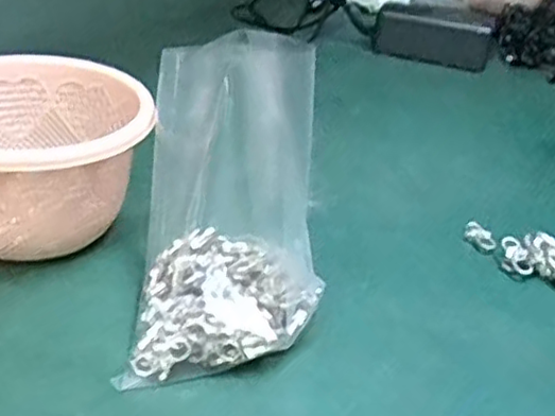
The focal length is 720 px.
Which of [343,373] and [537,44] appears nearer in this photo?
[343,373]

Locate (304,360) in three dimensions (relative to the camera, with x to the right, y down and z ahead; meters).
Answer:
(0.014, 0.079, 0.375)

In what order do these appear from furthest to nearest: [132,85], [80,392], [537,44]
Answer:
[537,44] > [132,85] > [80,392]

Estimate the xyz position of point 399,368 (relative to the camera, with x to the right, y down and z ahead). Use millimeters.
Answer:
(65, 85, 385)

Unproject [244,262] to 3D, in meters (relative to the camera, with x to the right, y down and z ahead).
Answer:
(-0.018, 0.030, 0.388)

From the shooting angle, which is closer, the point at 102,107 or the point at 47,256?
the point at 47,256

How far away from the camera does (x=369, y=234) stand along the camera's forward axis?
1.594ft

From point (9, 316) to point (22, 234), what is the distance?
4.7 centimetres

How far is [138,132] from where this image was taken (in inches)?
16.05

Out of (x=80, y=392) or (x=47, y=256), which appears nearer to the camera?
(x=80, y=392)

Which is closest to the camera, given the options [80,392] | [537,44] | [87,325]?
[80,392]

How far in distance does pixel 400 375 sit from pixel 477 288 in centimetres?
10.2

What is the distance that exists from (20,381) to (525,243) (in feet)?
1.032

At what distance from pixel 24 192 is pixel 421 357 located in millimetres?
231

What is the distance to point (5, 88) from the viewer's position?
1.543 feet

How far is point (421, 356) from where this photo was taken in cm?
39.5

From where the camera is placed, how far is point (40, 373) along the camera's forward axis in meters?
0.351

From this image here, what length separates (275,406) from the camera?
0.343 meters

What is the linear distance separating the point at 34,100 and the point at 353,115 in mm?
307

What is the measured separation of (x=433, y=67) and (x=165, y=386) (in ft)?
1.889

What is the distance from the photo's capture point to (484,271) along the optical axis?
0.470 m

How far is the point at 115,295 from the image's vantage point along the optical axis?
40.0cm

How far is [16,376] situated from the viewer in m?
0.347
